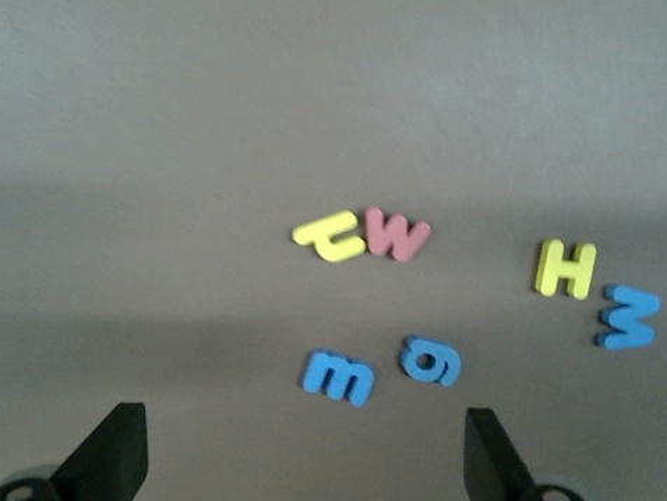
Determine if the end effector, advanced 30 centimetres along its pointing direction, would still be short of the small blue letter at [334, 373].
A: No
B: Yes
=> A
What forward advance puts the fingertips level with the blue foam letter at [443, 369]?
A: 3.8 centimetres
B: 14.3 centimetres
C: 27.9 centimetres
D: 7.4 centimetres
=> B
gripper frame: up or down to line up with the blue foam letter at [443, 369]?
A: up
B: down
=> B
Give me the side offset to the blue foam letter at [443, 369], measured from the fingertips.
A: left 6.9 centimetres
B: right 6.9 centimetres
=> B
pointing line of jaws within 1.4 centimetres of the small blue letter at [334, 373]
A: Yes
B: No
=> B
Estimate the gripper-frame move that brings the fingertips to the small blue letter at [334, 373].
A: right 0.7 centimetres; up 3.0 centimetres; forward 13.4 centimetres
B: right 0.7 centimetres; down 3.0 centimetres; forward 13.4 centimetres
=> B
